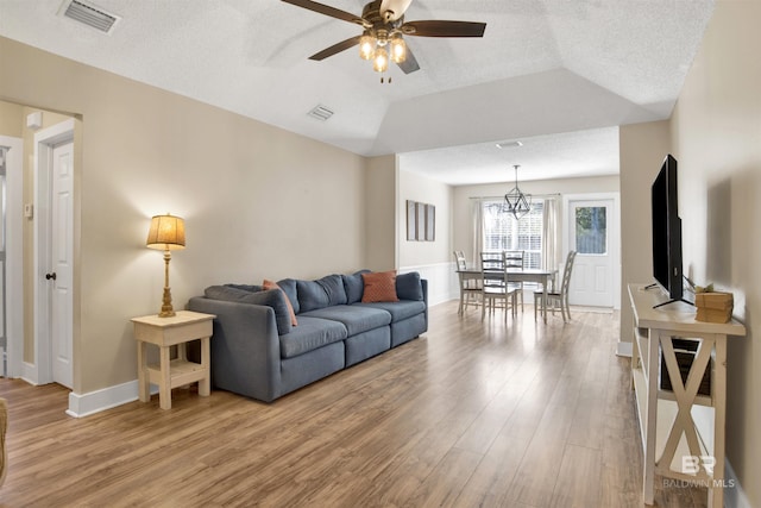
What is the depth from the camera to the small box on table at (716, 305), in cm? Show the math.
Edges: (695, 305), (733, 305)
True size across the line of sight ≈ 16.7 cm
Size in the image = 733 - 695 = 38 px
Focal length ≈ 420 px
Distance from the camera = focal length * true size / size in the image = 420 * 16.7 / 38 = 184.6 cm
